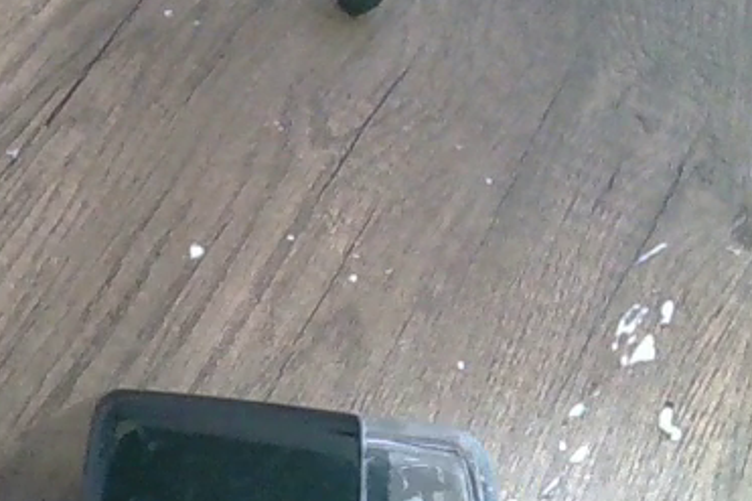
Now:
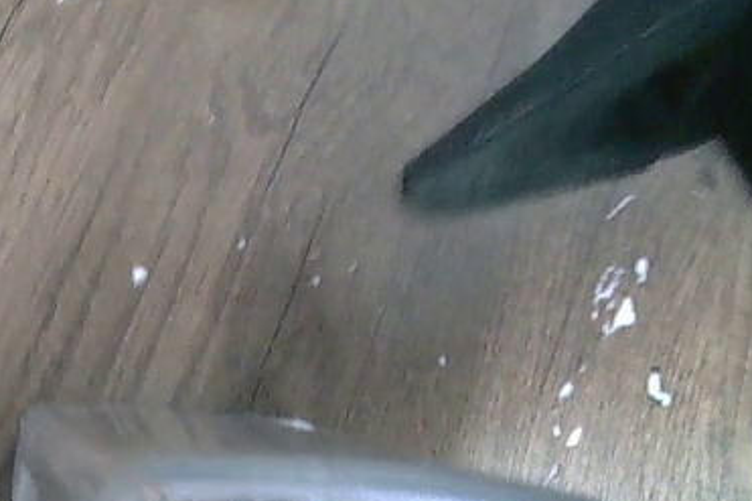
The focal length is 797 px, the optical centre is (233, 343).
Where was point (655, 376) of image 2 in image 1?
[668, 410]
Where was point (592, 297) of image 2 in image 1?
[614, 329]
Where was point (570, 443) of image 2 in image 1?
[574, 459]
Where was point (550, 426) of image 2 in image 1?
[556, 441]
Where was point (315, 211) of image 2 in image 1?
[361, 219]
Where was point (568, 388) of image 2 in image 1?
[579, 408]
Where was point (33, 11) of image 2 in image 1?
[140, 22]
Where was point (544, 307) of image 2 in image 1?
[565, 332]
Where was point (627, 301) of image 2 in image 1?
[648, 338]
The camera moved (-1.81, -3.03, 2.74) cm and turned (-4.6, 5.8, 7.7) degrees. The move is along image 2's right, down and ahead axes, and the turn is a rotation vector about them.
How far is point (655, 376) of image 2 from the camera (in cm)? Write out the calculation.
Same point in image 1: (668, 410)
Lens distortion: small
With the camera's turn undone = (668, 410) rotated by (4.6, -5.8, -7.7) degrees = (569, 294)
Shift in x = 569 − 655 = -86 px
Pixels from centre = 569 − 233 = 336 px
Depth = (focal length × move right − pixels from centre × move ahead) / shift = (797 × (-1.81) − 336 × 2.74) / (-86) = (-1442.57 − 920.64) / (-86) = -2363.21 / (-86) = 27.5 cm
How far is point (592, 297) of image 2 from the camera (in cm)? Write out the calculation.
Same point in image 1: (614, 329)
Lens distortion: small
With the camera's turn undone = (614, 329) rotated by (4.6, -5.8, -7.7) degrees = (512, 223)
Shift in x = 512 − 592 = -80 px
Pixels from centre = 512 − 233 = 279 px
Depth = (focal length × move right − pixels from centre × move ahead) / shift = (797 × (-1.81) − 279 × 2.74) / (-80) = (-1442.57 − 764.46) / (-80) = -2207.03 / (-80) = 27.6 cm
